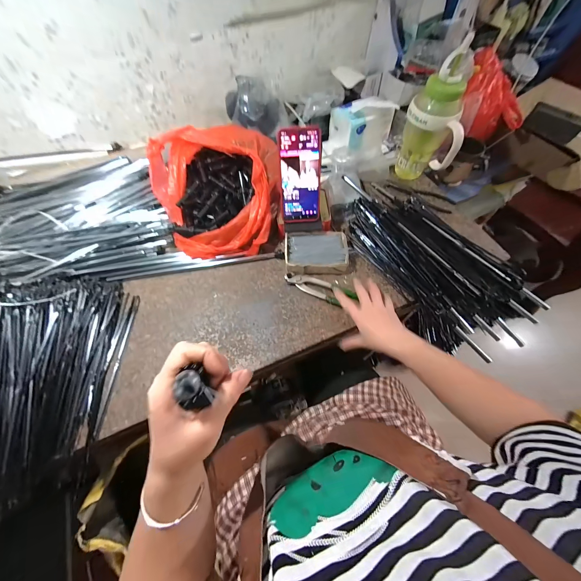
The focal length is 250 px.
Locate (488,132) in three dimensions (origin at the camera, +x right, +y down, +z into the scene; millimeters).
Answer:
(564, -451, 721)

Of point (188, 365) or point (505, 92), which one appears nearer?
point (188, 365)

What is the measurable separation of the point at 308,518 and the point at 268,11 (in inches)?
35.27

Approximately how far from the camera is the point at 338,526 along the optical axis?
0.210 metres

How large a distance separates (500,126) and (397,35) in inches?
14.48

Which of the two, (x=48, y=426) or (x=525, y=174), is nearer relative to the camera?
(x=48, y=426)

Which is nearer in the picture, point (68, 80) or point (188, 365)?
point (188, 365)

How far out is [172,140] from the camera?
1.688 feet

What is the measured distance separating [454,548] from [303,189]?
50.0 cm

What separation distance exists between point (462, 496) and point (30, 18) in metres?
0.895

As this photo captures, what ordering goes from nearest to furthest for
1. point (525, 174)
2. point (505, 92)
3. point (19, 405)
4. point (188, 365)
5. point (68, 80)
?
point (188, 365), point (19, 405), point (68, 80), point (505, 92), point (525, 174)

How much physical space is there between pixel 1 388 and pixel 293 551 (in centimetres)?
48.3

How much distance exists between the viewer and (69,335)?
1.430 feet

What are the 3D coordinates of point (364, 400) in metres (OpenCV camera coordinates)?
(0.157, 0.232, 0.533)

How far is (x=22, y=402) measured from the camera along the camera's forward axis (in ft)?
1.260

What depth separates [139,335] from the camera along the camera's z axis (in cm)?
47.9

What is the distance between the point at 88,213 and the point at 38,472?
0.504 metres

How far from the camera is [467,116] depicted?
2.179 feet

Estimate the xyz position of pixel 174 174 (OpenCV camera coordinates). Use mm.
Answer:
(-241, -241, 524)

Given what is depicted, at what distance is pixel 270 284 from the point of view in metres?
0.528

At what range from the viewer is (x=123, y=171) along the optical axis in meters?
0.646

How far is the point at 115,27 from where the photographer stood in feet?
1.606

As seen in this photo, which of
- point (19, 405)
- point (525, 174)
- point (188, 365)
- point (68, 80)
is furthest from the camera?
point (525, 174)
